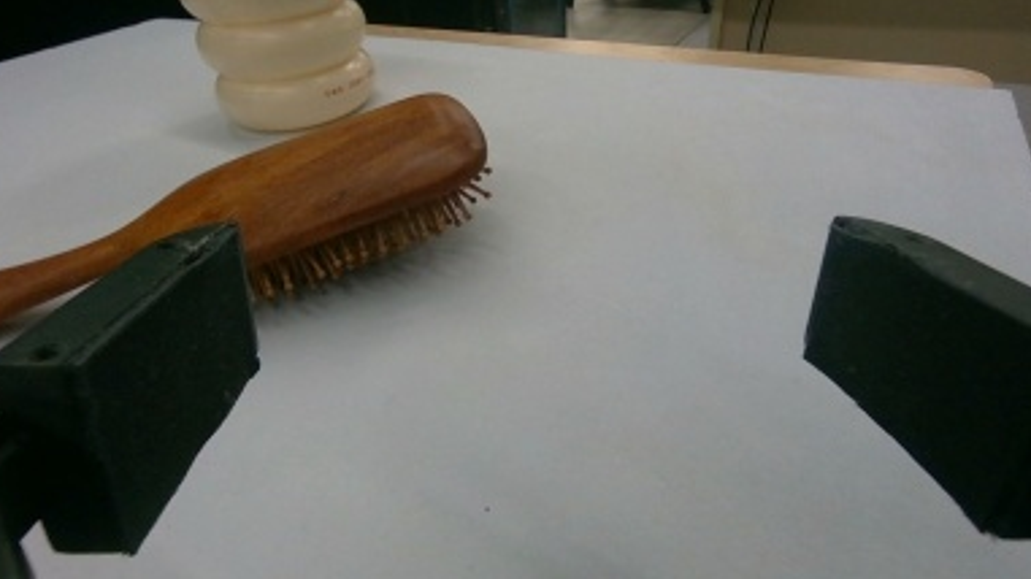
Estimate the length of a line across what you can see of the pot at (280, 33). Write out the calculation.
Physical size ≈ 9.8 cm
Opposite edges: (198, 48), (363, 19)
Size in pixels = √((363 − 198)² + (48 − 19)²) = 168 px
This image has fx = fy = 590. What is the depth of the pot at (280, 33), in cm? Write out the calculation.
Distance = focal length × physical size / size in pixels = 590 × 9.8 / 168 = 34.4 cm
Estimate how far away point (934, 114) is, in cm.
30.5
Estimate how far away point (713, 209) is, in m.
0.251
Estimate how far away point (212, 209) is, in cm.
20.7
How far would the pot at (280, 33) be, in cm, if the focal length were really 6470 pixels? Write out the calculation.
Distance = focal length × physical size / size in pixels = 6470 × 9.8 / 168 = 377.4 cm
